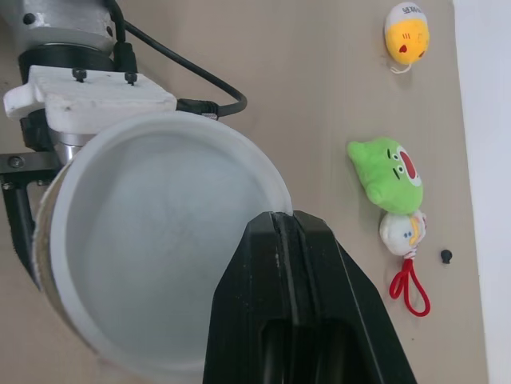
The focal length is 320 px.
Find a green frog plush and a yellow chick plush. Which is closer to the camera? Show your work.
Green frog plush: pixel (387, 171), depth: about 35.4 cm
Yellow chick plush: pixel (406, 33), depth: about 45.0 cm
Compare the depths: 35.4 < 45.0
Answer: green frog plush
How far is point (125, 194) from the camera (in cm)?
9.3
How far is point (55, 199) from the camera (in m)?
0.075
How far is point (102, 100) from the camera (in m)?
0.124
